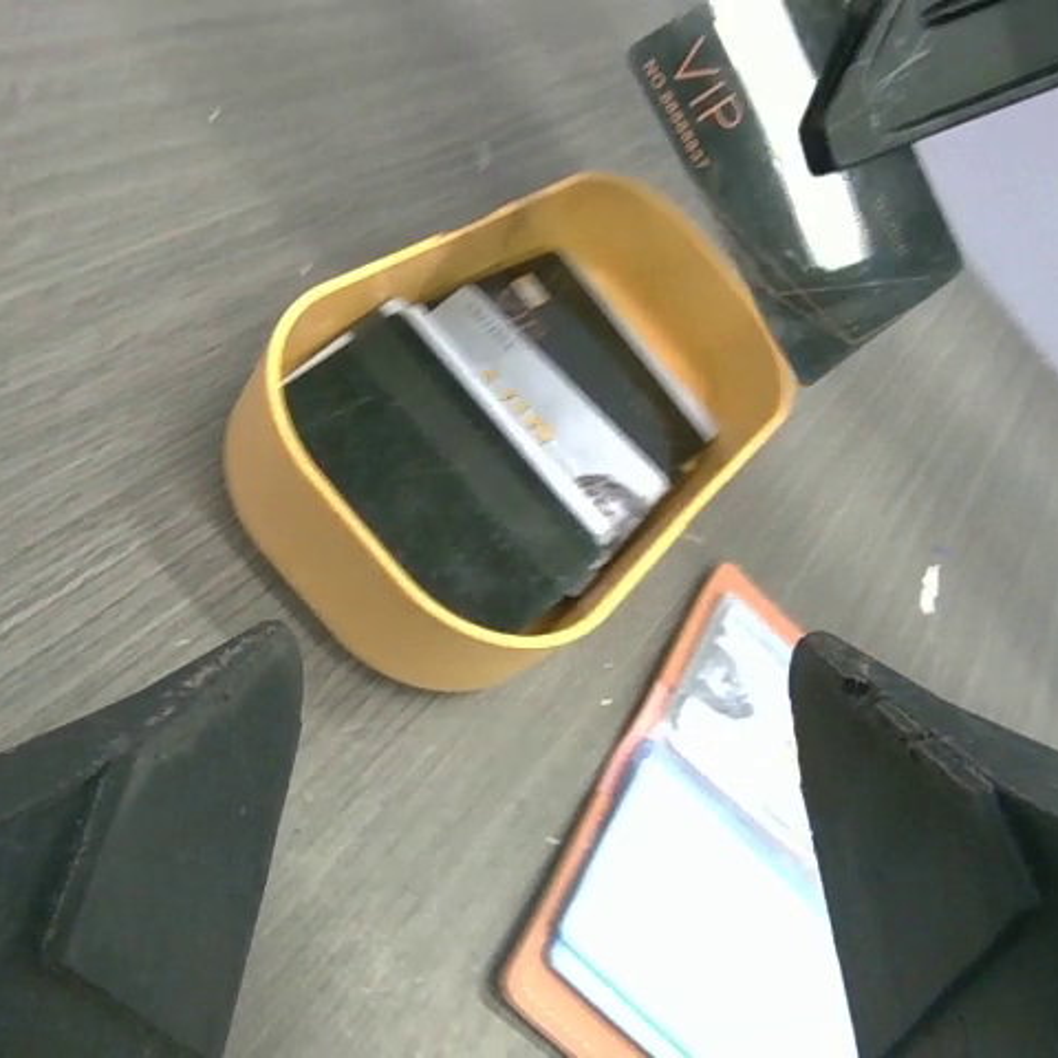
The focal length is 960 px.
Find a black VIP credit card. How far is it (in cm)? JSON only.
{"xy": [536, 292], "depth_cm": 30.8}
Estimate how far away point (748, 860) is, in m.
0.262
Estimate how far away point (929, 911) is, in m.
0.094
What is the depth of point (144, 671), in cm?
20.2
